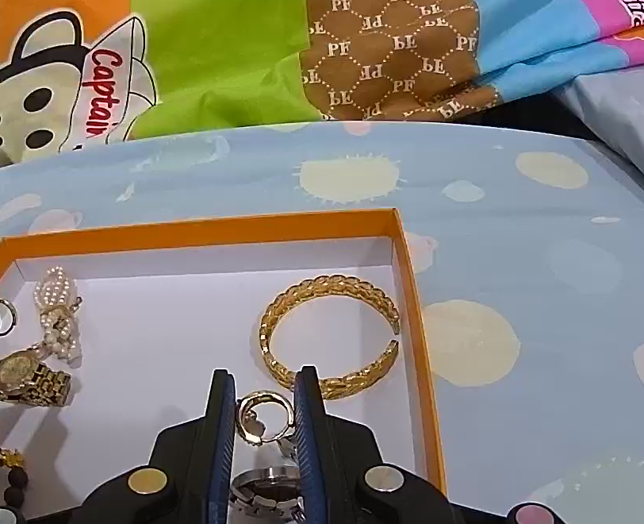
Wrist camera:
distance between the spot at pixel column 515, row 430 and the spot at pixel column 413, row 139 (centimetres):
22.4
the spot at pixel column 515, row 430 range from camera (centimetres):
15.5
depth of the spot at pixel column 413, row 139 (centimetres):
32.8
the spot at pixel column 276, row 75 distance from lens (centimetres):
35.9
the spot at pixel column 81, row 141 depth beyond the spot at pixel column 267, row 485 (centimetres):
23.9
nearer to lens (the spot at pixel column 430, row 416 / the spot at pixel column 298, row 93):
spot at pixel column 430, row 416
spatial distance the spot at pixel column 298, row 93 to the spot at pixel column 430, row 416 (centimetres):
28.6
